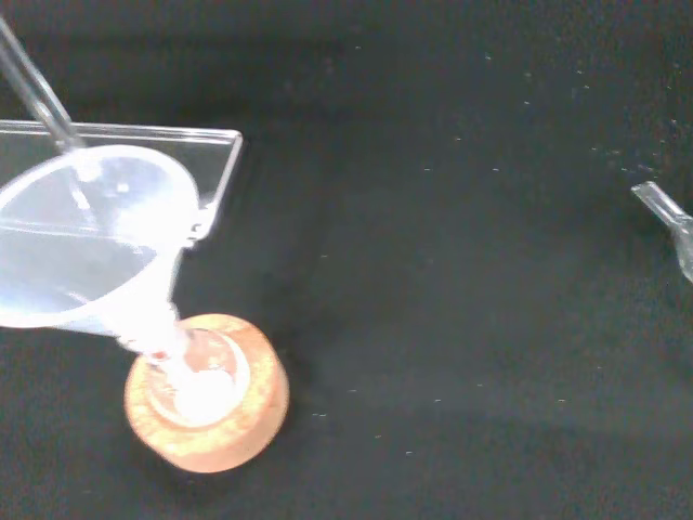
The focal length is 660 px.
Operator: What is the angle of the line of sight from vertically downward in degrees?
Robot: 35
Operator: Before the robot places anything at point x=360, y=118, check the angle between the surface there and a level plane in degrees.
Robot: 0
